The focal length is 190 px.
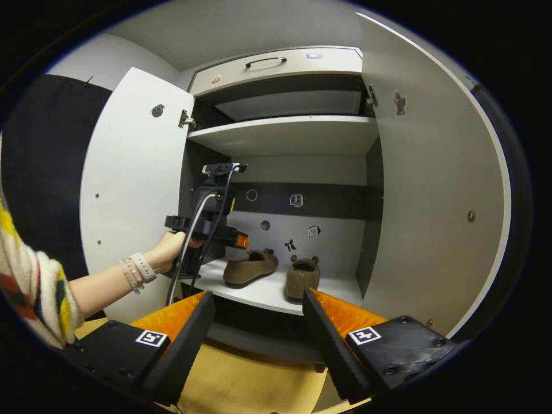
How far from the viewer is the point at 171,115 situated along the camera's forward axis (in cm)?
36.7

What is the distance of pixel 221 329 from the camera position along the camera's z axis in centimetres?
41.7

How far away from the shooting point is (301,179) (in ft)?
2.027

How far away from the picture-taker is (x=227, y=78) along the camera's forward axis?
15.59 inches

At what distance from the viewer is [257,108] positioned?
578mm

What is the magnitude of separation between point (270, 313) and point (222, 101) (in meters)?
0.844

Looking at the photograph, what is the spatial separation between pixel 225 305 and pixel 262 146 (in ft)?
2.112

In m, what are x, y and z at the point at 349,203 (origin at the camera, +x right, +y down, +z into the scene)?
(0.242, -0.013, 0.568)

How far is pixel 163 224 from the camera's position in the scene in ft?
1.256

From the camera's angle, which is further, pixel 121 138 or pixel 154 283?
pixel 154 283

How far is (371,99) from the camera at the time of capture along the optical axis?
284 millimetres

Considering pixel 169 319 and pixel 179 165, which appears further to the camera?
pixel 179 165

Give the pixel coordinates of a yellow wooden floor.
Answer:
(244, 382)

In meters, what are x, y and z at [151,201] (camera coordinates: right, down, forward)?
(-0.284, -0.016, 0.349)

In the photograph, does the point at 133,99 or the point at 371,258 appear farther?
the point at 371,258

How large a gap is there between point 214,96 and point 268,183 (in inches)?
15.57

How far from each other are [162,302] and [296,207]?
0.531 m

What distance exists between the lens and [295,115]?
63.0cm
